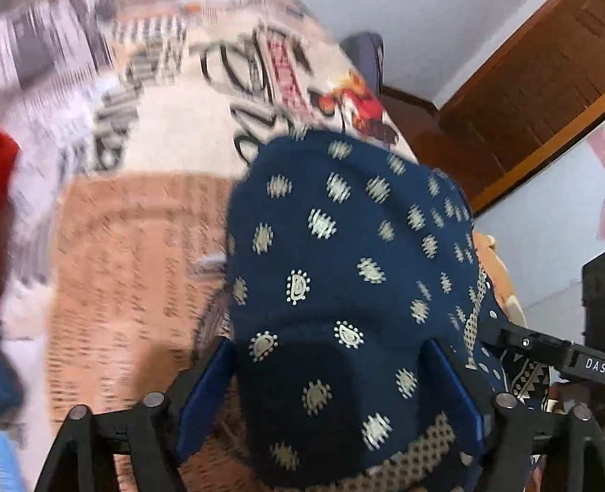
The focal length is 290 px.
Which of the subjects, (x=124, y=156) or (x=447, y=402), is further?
(x=124, y=156)

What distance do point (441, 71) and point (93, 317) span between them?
2.157 metres

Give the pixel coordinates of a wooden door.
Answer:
(543, 78)

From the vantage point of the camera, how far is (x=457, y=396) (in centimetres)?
7.0

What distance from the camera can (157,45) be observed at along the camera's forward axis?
0.925 feet

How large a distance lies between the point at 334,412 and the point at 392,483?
0.117 ft

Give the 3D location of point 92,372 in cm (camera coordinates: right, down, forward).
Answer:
(-11.1, 6.2, 11.1)

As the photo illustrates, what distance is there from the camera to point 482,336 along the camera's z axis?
0.542 ft

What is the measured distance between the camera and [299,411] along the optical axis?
0.087 meters

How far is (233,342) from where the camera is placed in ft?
0.363

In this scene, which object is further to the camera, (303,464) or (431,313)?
(431,313)

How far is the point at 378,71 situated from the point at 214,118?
1322 millimetres

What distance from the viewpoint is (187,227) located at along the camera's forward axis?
173 mm

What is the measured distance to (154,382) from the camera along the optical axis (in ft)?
0.402

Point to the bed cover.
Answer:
(130, 253)

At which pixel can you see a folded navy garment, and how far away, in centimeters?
[348, 263], 11.0 centimeters

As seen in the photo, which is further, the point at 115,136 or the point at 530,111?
the point at 530,111

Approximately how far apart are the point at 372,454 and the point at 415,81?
206.7 centimetres

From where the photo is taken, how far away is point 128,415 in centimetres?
6.4

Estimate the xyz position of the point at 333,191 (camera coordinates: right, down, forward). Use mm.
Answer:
(13, -23, 123)
